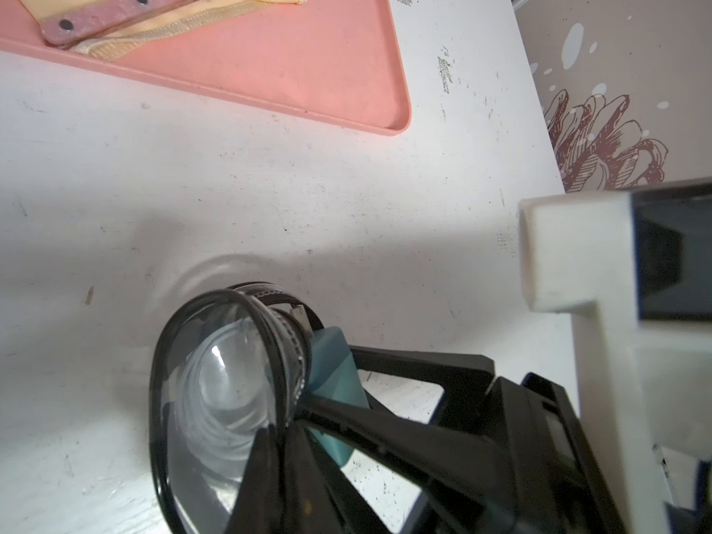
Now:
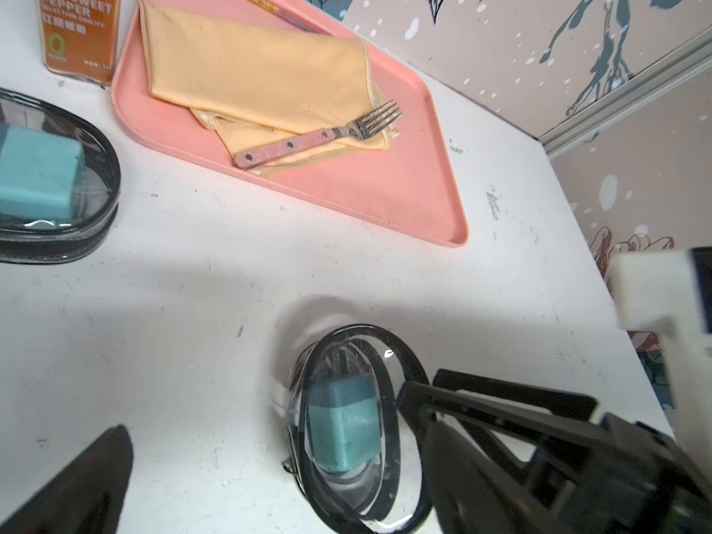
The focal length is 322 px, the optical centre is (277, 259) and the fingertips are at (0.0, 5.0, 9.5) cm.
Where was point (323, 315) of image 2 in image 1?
[217, 252]
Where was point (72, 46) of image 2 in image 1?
out of view
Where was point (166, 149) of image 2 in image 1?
out of view
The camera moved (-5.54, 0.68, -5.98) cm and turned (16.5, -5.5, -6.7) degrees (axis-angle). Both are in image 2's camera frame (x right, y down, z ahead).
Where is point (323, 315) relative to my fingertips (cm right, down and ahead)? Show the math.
Match in image 1: (217, 252)
Lens distortion: small
Corrected for the turn = (217, 252) rotated by (-16.5, 5.5, 6.7) degrees = (243, 341)
Shift in x = 243 - 323 = -80 px
Pixels from centre = 243 - 277 = -34 px
Depth = (focal length * move right - pixels from centre * move ahead) / shift = (322 * (-5.54) - (-34) * (-5.98)) / (-80) = (-1783.88 - 203.32) / (-80) = -1987.2 / (-80) = 24.8 cm
Right of the camera ~ 3.5 cm
Down from the camera ~ 4.0 cm
From the fingertips = (right, down, depth) - fingertips = (3.5, 4.0, 24.8) - (0.0, 5.0, 9.5) = (3.5, -1.0, 15.3) cm
Between the fingers? no
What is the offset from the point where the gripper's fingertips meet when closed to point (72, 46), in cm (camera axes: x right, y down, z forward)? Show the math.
Match in image 1: out of view, so can't triangulate
Estimated depth ~ 20.1 cm
Right of the camera ~ -12.8 cm
Down from the camera ~ -12.5 cm
From the fingertips = (right, down, depth) - fingertips = (-12.8, -12.5, 20.1) - (0.0, 5.0, 9.5) = (-12.8, -17.5, 10.6) cm
Between the fingers? no
